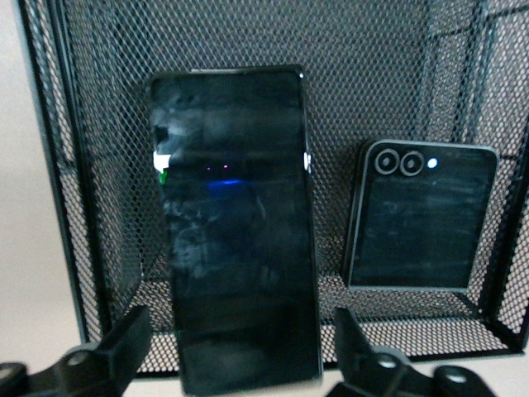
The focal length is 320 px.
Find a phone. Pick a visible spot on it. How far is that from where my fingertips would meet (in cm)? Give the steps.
Where the fingertips would meet: pixel (245, 316), depth: about 16.4 cm
Phone: pixel (421, 194), depth: about 16.9 cm
Ahead = object depth - fingertip depth = 16.9 - 16.4 = 0.5 cm
Right of the fingertips: about 9.3 cm
Down from the fingertips: about -6.2 cm
Total distance = sqrt(ahead^2 + right^2 + down^2) = sqrt(0.5^2 + 9.3^2 + (-6.2)^2) = 11.2 cm
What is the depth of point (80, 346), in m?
0.158
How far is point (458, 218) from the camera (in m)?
0.173
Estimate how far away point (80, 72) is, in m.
0.162
